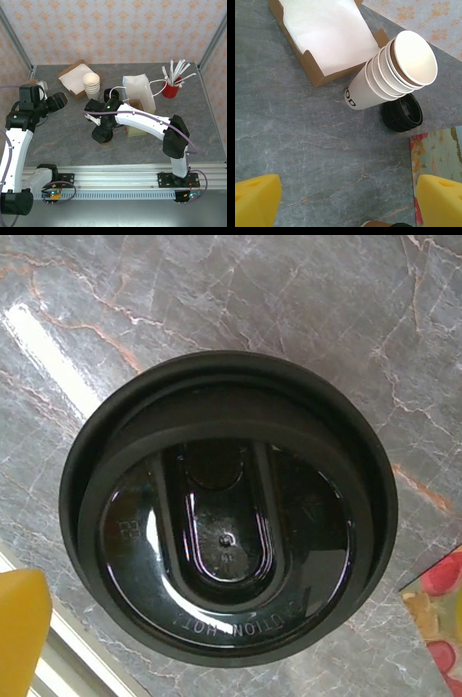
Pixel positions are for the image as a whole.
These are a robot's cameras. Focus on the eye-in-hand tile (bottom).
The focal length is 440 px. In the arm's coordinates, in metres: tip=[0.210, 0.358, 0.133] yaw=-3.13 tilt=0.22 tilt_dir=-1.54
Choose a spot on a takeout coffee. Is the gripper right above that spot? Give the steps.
Takeout coffee: pixel (229, 505)
Spot straight below the gripper: (253, 552)
Error right in the picture ≈ -0.006 m
Error up in the picture ≈ 0.012 m
Picture right, in the arm's axes = (cos(yaw), sin(yaw)) = (cos(-3.13), sin(-3.13)) = (-1.000, -0.012)
Picture up, in the arm's axes = (-sin(yaw), cos(yaw)) = (0.012, -1.000)
Move = error right × picture right + error up × picture up = -0.006 × (-1.000, -0.012) + 0.012 × (0.012, -1.000) = (0.006, -0.012) m
Target = tip + move = (0.210, 0.358) + (0.006, -0.012) = (0.216, 0.346) m
Distance to move = √(0.006² + (-0.012)²) = 0.013 m
Lined up (within 0.02 m)? 0.013 < 0.02, so yes
